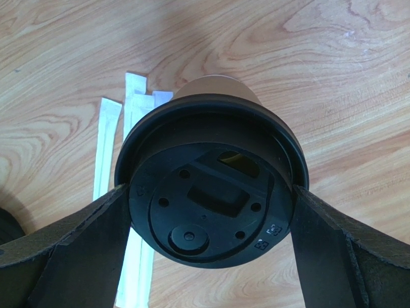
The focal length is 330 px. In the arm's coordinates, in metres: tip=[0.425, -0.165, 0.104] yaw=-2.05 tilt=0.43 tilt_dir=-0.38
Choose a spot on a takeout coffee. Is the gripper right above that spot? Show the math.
Takeout coffee: at (212, 194)
Where the gripper would land: (210, 193)
Error right in the picture ≈ 0.001 m
Error up in the picture ≈ 0.002 m
Picture right, in the arm's axes = (cos(yaw), sin(yaw)) = (cos(-2.05), sin(-2.05)) = (-0.461, -0.887)
Picture up, in the arm's axes = (-sin(yaw), cos(yaw)) = (0.887, -0.461)
Move = error right × picture right + error up × picture up = 0.001 × (-0.461, -0.887) + 0.002 × (0.887, -0.461) = (0.001, -0.002) m
Target = tip + move = (0.425, -0.165) + (0.001, -0.002) = (0.426, -0.167) m
Length of the move = √(0.001² + (-0.002)²) = 0.002 m
Lined up (within 0.02 m)? 0.002 < 0.02, so yes
